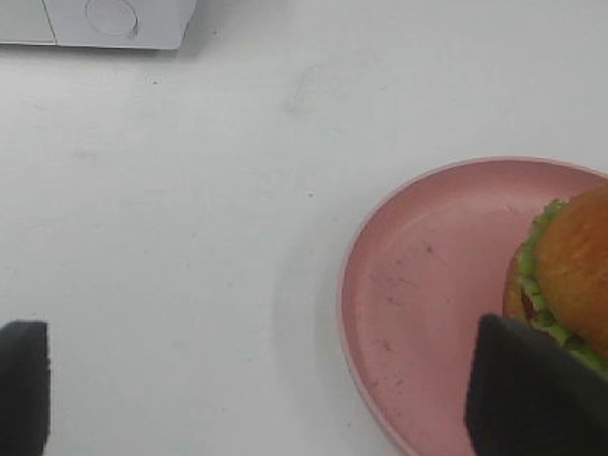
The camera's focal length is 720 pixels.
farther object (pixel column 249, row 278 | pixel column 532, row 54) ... pixel column 532, row 54
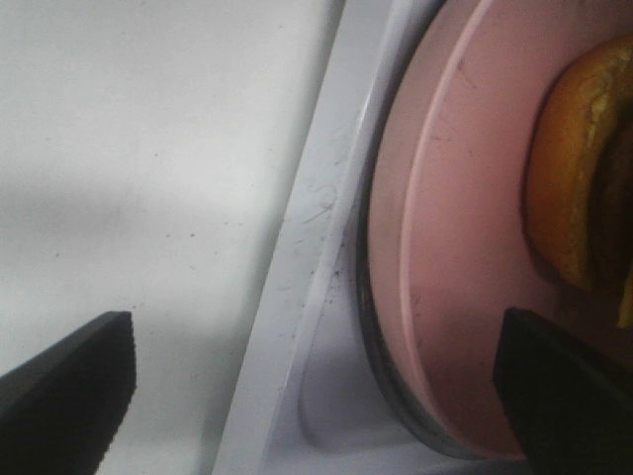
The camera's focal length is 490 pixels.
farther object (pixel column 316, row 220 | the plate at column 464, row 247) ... the plate at column 464, row 247
